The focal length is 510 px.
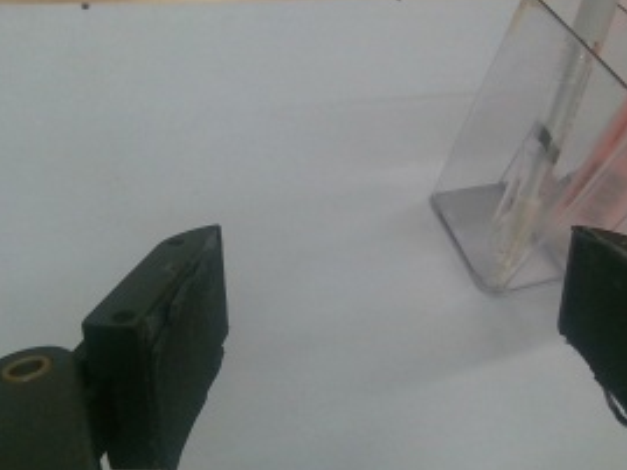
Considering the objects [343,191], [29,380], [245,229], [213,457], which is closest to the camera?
[29,380]

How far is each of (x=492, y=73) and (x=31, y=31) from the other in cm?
23.4

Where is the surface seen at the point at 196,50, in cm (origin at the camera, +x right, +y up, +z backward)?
(-6.3, 10.2, -28.5)

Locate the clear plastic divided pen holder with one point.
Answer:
(597, 194)

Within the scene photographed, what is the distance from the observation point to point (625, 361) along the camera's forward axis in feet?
0.26

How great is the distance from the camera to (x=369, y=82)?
0.29m

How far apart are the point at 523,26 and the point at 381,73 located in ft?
0.46

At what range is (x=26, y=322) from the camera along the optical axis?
0.573ft

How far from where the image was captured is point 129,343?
0.07m

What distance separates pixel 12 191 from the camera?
0.683ft

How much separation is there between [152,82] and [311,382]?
0.17 metres

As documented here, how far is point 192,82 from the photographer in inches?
10.48

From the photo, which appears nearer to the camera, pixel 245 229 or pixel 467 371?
pixel 467 371

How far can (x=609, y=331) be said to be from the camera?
83mm

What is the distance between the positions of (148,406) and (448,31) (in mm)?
335

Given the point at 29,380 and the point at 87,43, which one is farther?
the point at 87,43

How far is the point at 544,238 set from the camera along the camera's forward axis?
17.6cm

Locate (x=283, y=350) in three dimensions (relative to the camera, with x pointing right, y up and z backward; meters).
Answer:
(-0.011, -0.041, -0.181)
